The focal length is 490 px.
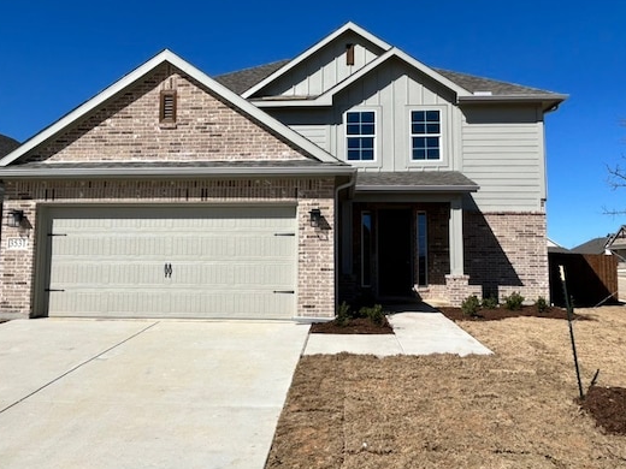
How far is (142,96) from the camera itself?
1022 cm

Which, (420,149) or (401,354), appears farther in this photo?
(420,149)

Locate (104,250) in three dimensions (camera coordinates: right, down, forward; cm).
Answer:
(-430, 33, 1002)

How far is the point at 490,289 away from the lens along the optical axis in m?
13.9

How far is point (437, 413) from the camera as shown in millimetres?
5016

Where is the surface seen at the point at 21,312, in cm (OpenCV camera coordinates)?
(-584, 154, 977)

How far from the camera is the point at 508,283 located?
13.8 m

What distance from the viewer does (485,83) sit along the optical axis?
594 inches

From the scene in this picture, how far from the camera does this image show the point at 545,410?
5.13m

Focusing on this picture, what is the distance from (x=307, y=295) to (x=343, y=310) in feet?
2.52

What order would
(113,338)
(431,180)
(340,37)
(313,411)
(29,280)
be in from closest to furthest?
(313,411) → (113,338) → (29,280) → (431,180) → (340,37)

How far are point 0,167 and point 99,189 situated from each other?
2021 mm

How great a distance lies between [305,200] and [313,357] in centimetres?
360

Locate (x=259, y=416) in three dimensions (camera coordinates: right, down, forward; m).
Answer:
(-0.54, 1.83, 4.96)

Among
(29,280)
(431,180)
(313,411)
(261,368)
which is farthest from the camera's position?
(431,180)

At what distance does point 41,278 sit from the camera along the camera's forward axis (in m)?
10.0

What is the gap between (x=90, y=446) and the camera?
429cm

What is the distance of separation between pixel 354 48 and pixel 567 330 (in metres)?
10.7

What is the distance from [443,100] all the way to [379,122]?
1972mm

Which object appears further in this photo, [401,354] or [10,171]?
[10,171]

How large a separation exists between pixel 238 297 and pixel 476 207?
304 inches

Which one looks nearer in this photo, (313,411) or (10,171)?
(313,411)

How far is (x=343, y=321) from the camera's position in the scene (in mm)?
9376
